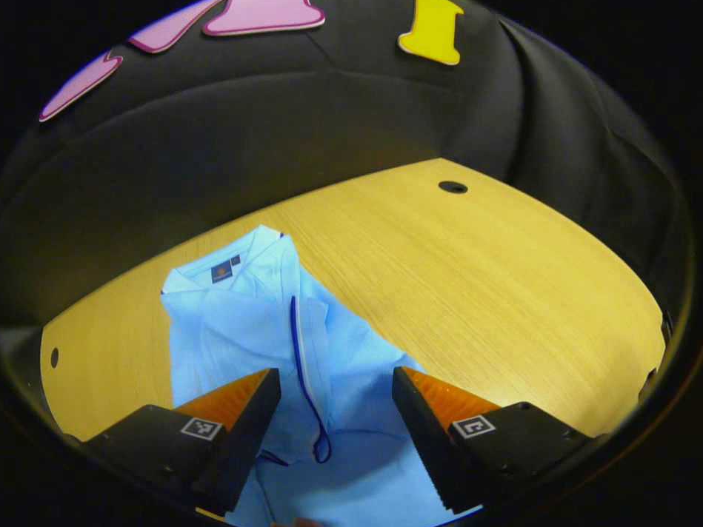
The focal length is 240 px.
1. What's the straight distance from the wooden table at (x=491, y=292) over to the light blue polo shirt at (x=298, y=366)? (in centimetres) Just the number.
19.7
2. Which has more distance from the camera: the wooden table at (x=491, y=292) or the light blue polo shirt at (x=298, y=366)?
wooden table
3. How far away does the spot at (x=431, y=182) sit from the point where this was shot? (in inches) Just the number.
15.4
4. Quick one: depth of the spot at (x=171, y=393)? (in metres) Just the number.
0.140
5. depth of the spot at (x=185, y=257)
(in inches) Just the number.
11.0
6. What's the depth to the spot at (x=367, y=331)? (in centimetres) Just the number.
18.8
